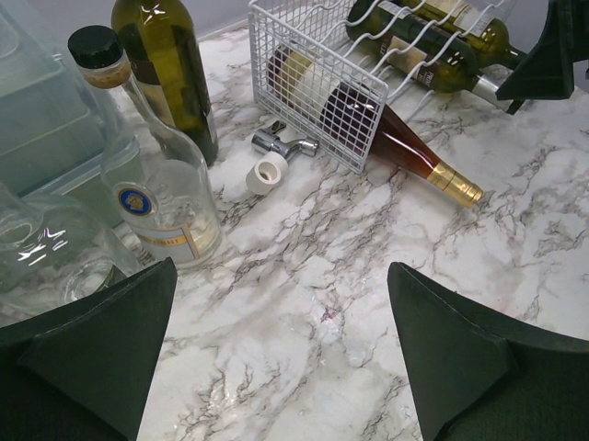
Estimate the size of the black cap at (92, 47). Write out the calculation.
True size ≈ 2.7 cm
Edges: (74, 57), (117, 36)
Apparent size = sqrt((117 - 74)^2 + (57 - 36)^2) = 48 px
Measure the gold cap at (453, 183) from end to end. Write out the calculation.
True size ≈ 6.2 cm
Edges: (434, 170), (478, 201)
Apparent size = sqrt((478 - 434)^2 + (201 - 170)^2) = 54 px
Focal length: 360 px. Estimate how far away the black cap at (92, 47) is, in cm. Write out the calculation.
Depth = focal length * true size / apparent size = 360 * 2.7 / 48 = 20.3 cm
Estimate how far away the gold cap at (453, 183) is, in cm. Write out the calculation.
Depth = focal length * true size / apparent size = 360 * 6.2 / 54 = 41.3 cm
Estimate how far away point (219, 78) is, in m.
0.571
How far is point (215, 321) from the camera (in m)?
0.384
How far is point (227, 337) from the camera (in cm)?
37.6
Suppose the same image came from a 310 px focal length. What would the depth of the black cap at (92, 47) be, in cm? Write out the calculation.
Depth = focal length * true size / apparent size = 310 * 2.7 / 48 = 17.4 cm
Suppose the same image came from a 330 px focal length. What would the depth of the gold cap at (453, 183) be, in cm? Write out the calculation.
Depth = focal length * true size / apparent size = 330 * 6.2 / 54 = 37.9 cm
